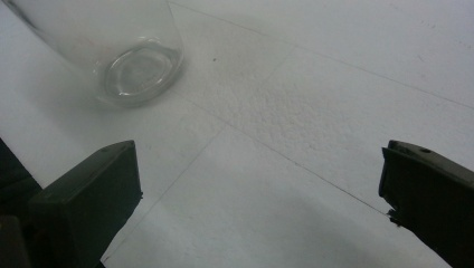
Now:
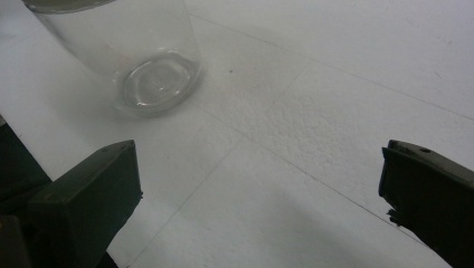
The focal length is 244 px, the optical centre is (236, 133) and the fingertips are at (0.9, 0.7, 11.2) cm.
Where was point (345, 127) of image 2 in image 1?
[329, 113]
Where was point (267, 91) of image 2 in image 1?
[251, 78]
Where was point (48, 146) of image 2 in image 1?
[27, 140]
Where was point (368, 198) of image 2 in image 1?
[350, 182]
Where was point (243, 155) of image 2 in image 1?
[225, 143]
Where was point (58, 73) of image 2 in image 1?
[37, 64]
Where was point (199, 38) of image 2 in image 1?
[181, 27]
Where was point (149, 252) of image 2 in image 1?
[129, 243]
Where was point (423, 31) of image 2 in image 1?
[407, 16]
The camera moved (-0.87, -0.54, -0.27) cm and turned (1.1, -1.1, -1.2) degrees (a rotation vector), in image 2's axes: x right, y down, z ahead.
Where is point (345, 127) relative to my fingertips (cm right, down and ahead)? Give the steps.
Match in image 1: (329, 113)
Lens distortion: small, but the shift is too small to rely on once the turn is undone
Estimated depth: about 16.5 cm
Right of the camera = (x - centre x) * depth / focal length = (345 - 236) * 16.5 / 244 = 7.4 cm
Down from the camera = (y - centre y) * depth / focal length = (127 - 133) * 16.5 / 244 = -0.4 cm
From the fingertips = (right, down, depth) - fingertips = (7.4, -0.4, 16.5) - (0.9, 0.7, 11.2) = (6.5, -1.1, 5.3) cm
Is that point where the fingertips would close? no
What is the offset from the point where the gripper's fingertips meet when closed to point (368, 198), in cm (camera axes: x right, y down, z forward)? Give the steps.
Match in image 1: (350, 182)
Lens distortion: small
Without the rotation = (350, 182) rotated by (-1.1, 1.1, 1.2) degrees = (355, 190)
Shift in x = 355 - 368 = -13 px
Pixels from centre = 355 - 236 = 119 px
Depth = (focal length * move right - pixels from centre * move ahead) / shift = (244 * (-0.87) - 119 * (-0.27)) / (-13) = (-212.28 - (-32.13)) / (-13) = -180.15 / (-13) = 13.9 cm
Right of the camera = (x - centre x) * depth / focal length = (368 - 236) * 13.9 / 244 = 7.5 cm
Down from the camera = (y - centre y) * depth / focal length = (198 - 133) * 13.9 / 244 = 3.7 cm
From the fingertips = (right, down, depth) - fingertips = (7.5, 3.7, 13.9) - (0.9, 0.7, 11.2) = (6.6, 3.0, 2.7) cm
Is that point where the fingertips would close? no
